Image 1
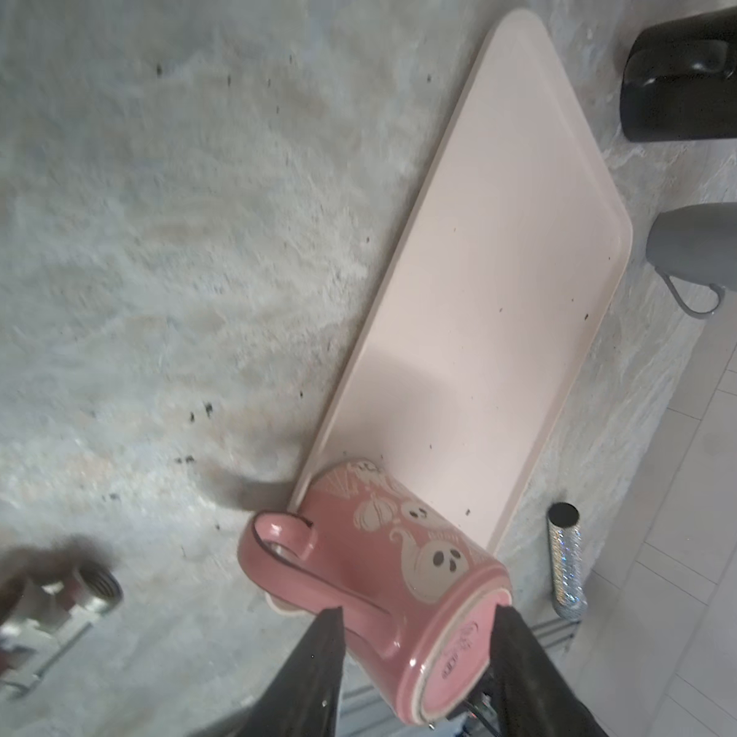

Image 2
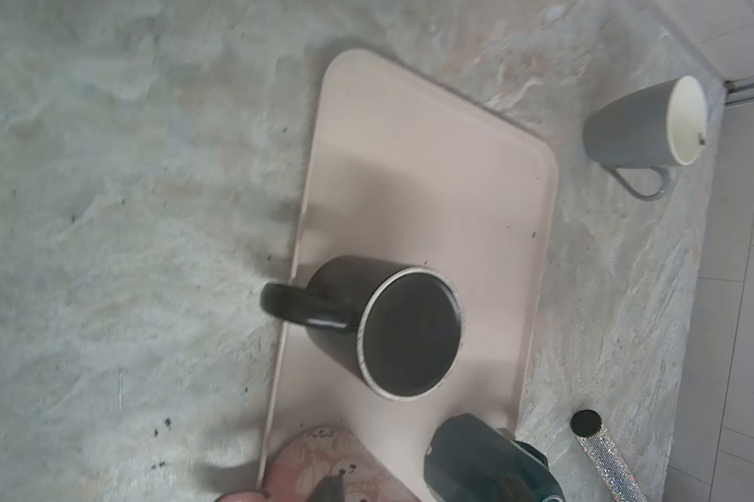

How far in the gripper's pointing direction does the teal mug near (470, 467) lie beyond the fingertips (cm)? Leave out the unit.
17.1
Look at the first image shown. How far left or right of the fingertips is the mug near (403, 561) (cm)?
0.5 to the left
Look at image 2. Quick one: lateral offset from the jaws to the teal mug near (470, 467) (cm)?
4.7 to the right
